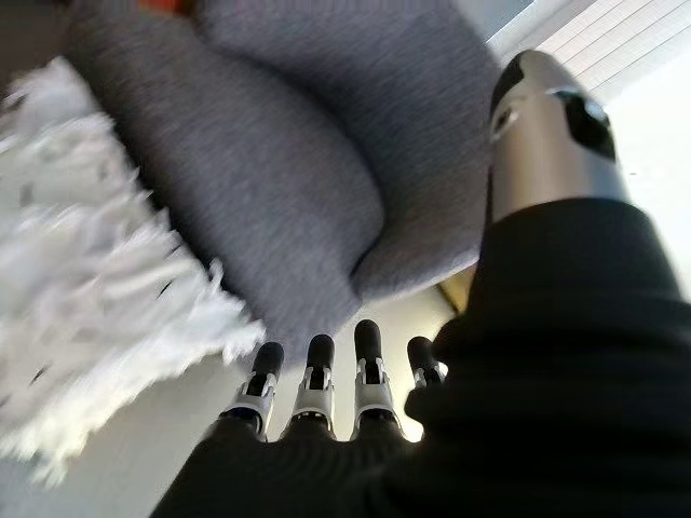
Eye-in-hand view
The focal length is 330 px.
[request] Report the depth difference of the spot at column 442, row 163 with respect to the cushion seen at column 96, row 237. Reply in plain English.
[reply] The range offset of the spot at column 442, row 163 beyond the cushion seen at column 96, row 237 is 43.7 cm.
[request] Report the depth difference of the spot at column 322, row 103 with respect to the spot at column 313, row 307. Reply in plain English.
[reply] The range offset of the spot at column 322, row 103 beyond the spot at column 313, row 307 is 34.4 cm.
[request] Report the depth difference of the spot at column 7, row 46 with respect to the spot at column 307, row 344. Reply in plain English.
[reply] The range offset of the spot at column 7, row 46 beyond the spot at column 307, row 344 is 25.2 cm.
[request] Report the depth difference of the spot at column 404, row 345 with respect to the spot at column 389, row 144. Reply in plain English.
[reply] The range offset of the spot at column 404, row 345 beyond the spot at column 389, row 144 is 50.9 cm.
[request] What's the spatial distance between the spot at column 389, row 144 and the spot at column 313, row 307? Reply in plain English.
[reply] Between the spot at column 389, row 144 and the spot at column 313, row 307, the distance is 56.7 cm.
